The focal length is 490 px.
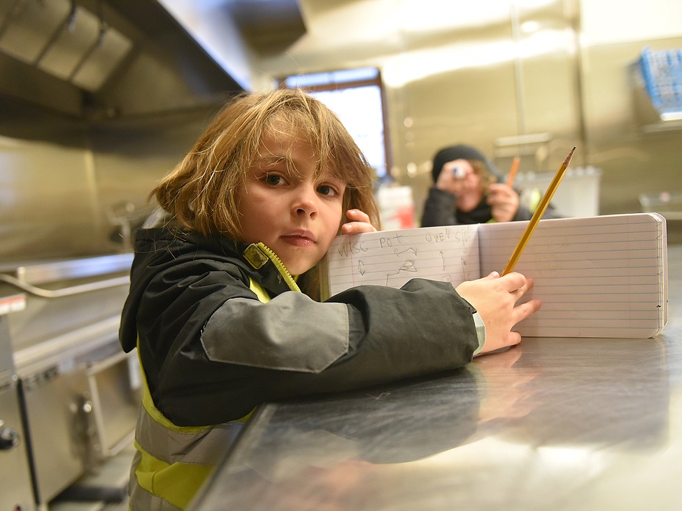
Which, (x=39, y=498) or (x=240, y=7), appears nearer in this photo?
(x=39, y=498)

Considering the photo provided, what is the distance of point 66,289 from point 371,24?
8.57 ft

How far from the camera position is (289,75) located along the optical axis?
3.32m

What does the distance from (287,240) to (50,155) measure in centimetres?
194

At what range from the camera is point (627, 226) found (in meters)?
0.56

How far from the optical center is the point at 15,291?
3.97 feet

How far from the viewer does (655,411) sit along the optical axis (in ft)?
1.18

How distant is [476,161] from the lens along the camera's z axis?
1.96 metres

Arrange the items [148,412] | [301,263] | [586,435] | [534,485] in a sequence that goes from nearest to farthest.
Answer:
[534,485], [586,435], [148,412], [301,263]

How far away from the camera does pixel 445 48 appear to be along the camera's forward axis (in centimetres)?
314

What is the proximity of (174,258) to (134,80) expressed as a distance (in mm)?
2163

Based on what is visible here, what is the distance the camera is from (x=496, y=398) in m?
0.41

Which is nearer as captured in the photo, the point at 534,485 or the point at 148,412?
the point at 534,485

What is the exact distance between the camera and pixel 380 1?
3.19m

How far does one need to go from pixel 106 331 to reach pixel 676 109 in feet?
9.72

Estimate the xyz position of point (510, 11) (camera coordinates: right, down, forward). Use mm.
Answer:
(1047, -1514, 3092)

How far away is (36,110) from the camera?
6.56 feet

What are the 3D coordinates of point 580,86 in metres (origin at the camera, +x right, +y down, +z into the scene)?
(1.44, -1.02, 3.02)

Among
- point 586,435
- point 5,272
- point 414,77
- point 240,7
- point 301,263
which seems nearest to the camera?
point 586,435

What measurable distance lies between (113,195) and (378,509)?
261cm

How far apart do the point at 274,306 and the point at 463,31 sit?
317 centimetres

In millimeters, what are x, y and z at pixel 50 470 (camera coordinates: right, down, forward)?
(-757, 562, 1245)

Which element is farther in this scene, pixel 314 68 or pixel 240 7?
pixel 314 68
